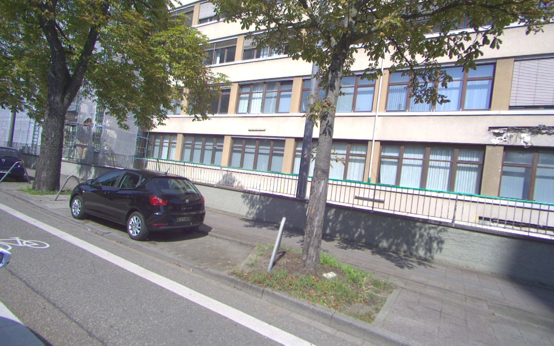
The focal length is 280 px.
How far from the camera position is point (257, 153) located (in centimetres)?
2178

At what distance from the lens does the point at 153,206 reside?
5872 millimetres

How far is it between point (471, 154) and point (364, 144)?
18.2ft

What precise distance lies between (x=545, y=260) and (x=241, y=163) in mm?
18705

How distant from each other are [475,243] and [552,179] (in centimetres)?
1047

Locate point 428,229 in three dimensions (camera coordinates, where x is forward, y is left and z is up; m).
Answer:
(7.31, -3.85, -1.21)

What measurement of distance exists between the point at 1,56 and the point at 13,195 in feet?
42.6

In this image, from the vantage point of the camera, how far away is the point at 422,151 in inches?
634

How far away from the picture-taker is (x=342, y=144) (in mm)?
18620

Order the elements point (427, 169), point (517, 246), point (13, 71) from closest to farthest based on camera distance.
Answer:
point (517, 246) → point (427, 169) → point (13, 71)

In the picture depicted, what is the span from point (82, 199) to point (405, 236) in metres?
8.42

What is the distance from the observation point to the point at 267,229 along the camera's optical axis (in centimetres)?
870

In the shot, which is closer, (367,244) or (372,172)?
(367,244)

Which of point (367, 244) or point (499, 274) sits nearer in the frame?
point (499, 274)

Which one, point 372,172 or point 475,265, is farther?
point 372,172

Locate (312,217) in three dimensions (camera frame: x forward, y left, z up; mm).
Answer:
(4709, -576, -580)

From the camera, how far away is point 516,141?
13570 millimetres

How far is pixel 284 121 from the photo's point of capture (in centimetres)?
2038

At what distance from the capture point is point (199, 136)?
25.2 meters

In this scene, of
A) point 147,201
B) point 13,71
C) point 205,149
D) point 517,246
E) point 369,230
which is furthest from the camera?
point 205,149

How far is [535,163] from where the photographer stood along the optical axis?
13369 millimetres

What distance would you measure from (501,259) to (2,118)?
65664 millimetres

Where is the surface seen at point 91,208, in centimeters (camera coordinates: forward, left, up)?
(825, 540, -78)
